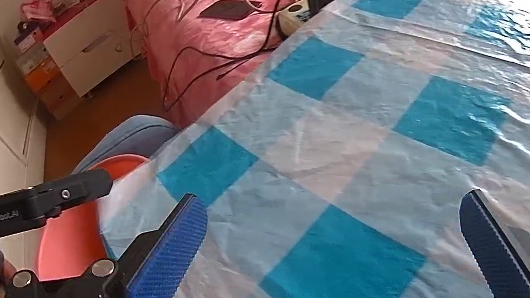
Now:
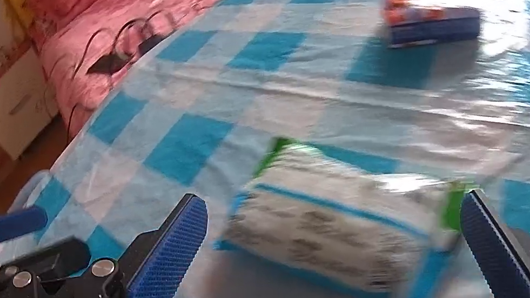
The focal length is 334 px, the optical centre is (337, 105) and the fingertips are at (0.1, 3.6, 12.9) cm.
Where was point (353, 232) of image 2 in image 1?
out of view
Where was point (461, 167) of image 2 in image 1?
out of view
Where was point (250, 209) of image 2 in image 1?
out of view
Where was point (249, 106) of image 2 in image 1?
[517, 82]
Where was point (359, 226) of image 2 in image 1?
out of view
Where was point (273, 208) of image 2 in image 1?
out of view
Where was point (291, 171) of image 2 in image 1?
out of view
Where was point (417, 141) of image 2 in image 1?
out of view
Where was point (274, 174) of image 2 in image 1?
out of view
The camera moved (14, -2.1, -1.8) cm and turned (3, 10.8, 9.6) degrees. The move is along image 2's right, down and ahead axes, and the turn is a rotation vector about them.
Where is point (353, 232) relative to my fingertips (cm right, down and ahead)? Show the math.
In image 1: out of view, so can't triangulate
Depth ≈ 11.8 cm
Right of the camera ≈ 0.6 cm
Down from the camera ≈ 4.7 cm
Offset = (right, down, depth) - fingertips = (0.6, 4.7, 11.8) - (0.1, 3.6, 12.9) = (0.5, 1.1, -1.1) cm
Between the fingers? yes
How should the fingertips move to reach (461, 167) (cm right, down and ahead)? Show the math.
In image 1: out of view, so can't triangulate
Depth ≈ 16.1 cm
Right of the camera ≈ 6.4 cm
Down from the camera ≈ 3.2 cm
Offset = (right, down, depth) - fingertips = (6.4, 3.2, 16.1) - (0.1, 3.6, 12.9) = (6.3, -0.4, 3.2) cm
Between the fingers? no
